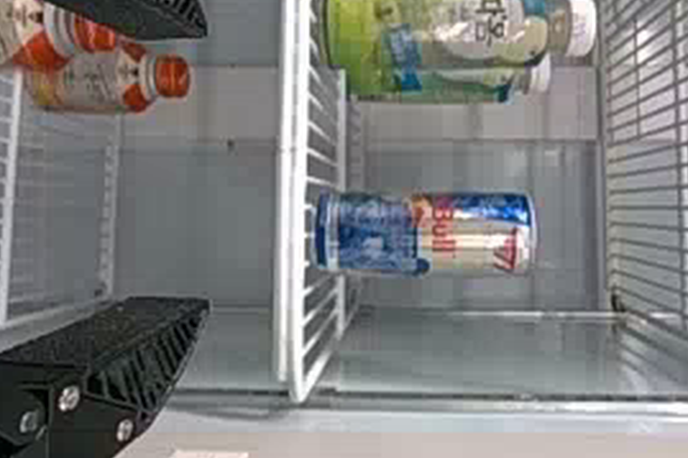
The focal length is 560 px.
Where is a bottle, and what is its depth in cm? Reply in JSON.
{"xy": [113, 83], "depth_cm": 47.4}
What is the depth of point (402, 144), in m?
0.633
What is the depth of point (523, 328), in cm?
52.4
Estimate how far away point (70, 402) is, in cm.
10.8
